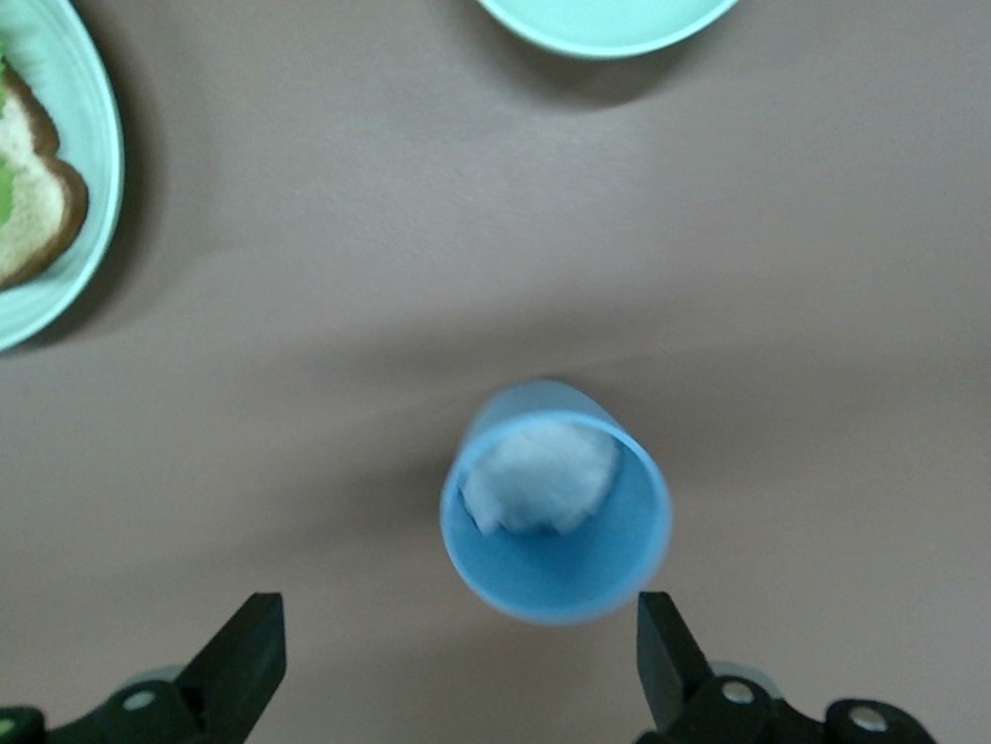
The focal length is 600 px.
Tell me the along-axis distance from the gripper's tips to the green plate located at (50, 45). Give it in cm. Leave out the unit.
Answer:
10.9
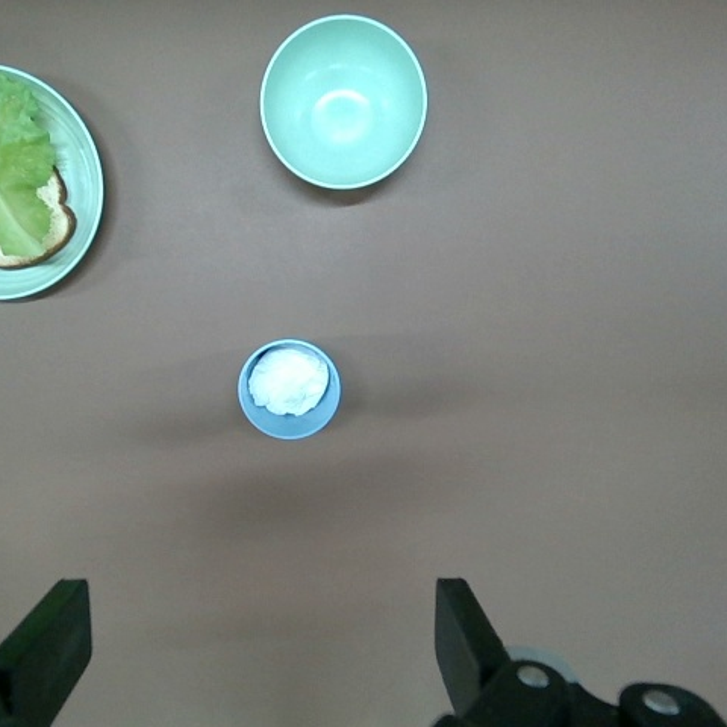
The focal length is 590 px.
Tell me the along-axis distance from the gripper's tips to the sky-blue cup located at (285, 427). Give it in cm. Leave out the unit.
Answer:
35.8
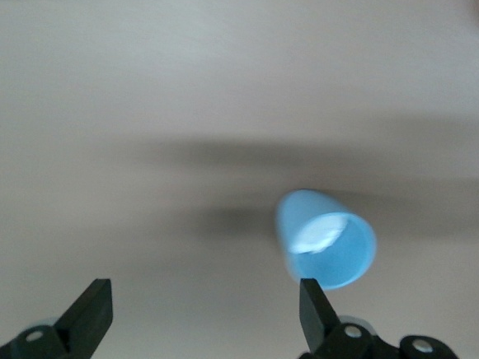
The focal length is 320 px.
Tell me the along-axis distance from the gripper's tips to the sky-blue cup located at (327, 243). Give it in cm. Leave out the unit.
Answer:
18.2
